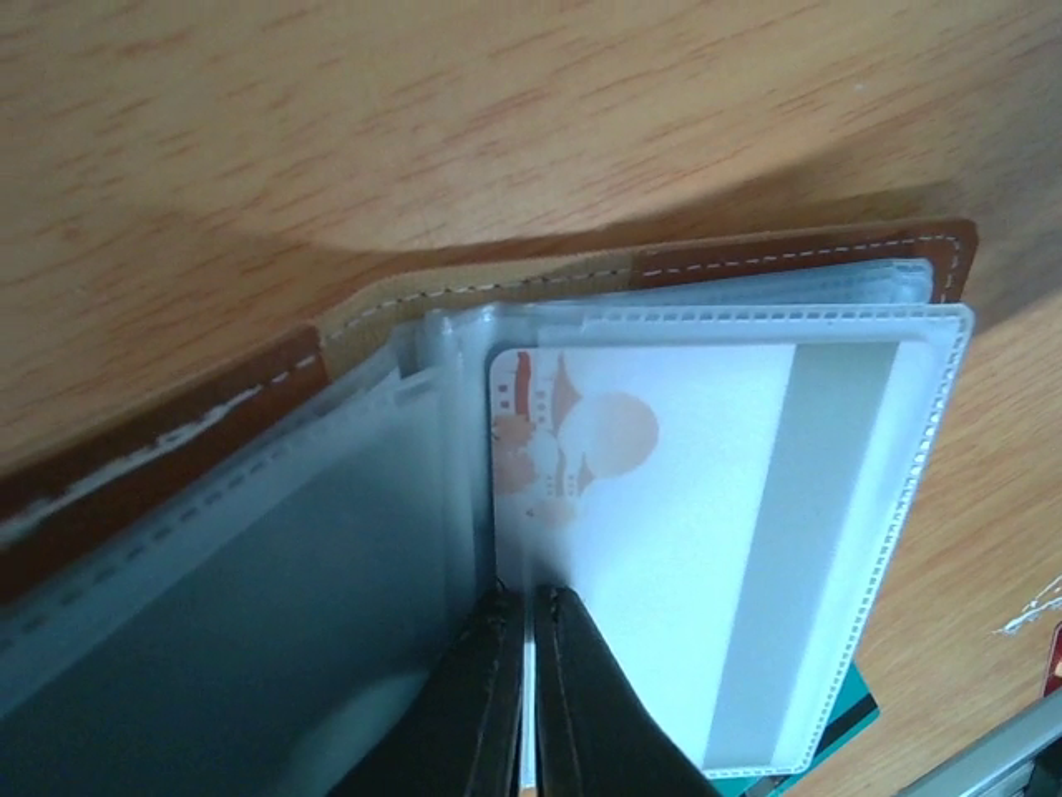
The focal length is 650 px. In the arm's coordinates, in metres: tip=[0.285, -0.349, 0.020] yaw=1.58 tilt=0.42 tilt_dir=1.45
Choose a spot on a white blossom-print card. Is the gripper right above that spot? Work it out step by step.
White blossom-print card: pixel (633, 452)
Spot straight below the gripper: (530, 624)
Error right in the picture ≈ 0.012 m
Error up in the picture ≈ 0.029 m
Picture right, in the arm's axes = (cos(yaw), sin(yaw)) = (cos(1.58), sin(1.58)) = (-0.009, 1.000)
Picture up, in the arm's axes = (-sin(yaw), cos(yaw)) = (-1.000, -0.009)
Move = error right × picture right + error up × picture up = 0.012 × (-0.009, 1.000) + 0.029 × (-1.000, -0.009) = (-0.029, 0.012) m
Goal = tip + move = (0.285, -0.349) + (-0.029, 0.012) = (0.256, -0.337) m
Distance to move = √((-0.029)² + 0.012²) = 0.031 m
Lined up (within 0.02 m)? 0.031 ≥ 0.02, so no
